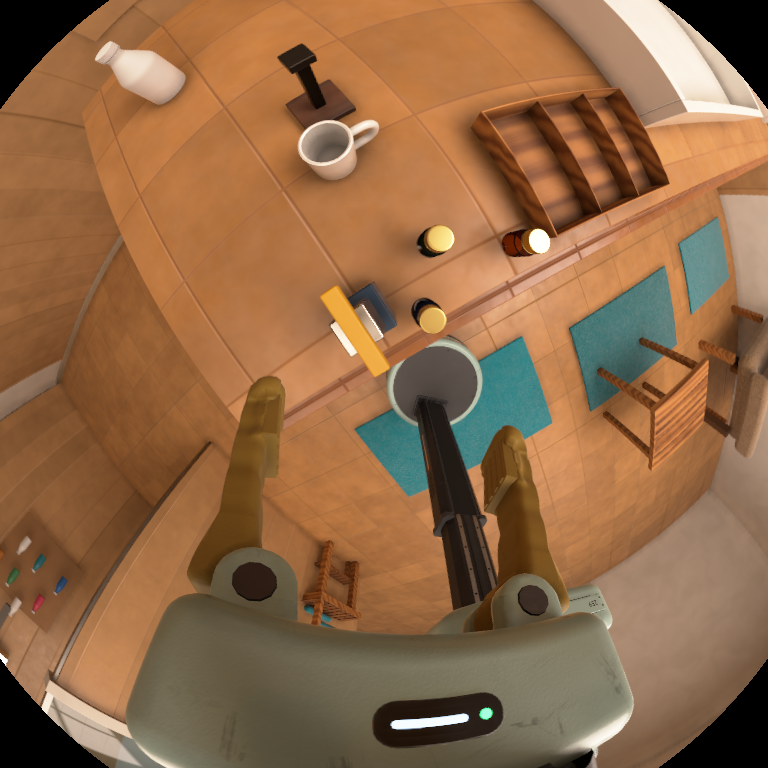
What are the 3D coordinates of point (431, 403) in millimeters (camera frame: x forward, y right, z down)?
(1187, 200, 82)

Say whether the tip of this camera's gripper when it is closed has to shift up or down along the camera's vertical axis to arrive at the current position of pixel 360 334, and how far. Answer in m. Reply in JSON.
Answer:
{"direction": "up", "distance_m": 0.060}

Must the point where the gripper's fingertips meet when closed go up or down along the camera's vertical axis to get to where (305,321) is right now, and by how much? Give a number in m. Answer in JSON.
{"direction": "up", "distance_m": 0.104}

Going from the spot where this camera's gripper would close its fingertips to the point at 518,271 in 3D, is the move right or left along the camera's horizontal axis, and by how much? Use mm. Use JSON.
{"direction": "right", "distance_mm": 176}

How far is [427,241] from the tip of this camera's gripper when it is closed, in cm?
20.6

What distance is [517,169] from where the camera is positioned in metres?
0.242

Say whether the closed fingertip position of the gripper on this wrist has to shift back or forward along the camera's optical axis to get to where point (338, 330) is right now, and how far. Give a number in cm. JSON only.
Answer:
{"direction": "forward", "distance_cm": 9.2}

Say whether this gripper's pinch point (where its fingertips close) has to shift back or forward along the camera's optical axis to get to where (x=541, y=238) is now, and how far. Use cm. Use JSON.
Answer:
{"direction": "forward", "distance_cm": 11.2}

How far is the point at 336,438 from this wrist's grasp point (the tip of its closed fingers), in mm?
1464

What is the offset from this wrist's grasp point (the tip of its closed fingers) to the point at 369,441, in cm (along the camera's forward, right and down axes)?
(138.8, -8.2, 29.1)

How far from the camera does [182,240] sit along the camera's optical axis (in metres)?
0.311

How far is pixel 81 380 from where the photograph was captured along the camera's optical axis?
144.2 centimetres

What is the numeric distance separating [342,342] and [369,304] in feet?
0.151

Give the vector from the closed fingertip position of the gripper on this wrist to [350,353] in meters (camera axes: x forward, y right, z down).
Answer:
(0.100, -0.031, -0.046)

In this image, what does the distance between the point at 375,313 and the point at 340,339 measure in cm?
4.5

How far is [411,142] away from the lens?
267 millimetres

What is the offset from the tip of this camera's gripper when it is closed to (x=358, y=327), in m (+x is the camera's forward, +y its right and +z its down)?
(0.083, -0.023, -0.065)

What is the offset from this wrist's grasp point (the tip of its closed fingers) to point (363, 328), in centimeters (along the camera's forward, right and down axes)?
(8.4, -1.9, -6.4)

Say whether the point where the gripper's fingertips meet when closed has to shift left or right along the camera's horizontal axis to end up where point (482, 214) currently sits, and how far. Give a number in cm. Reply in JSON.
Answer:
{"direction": "right", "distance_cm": 12.2}

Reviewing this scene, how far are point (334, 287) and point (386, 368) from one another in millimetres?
76
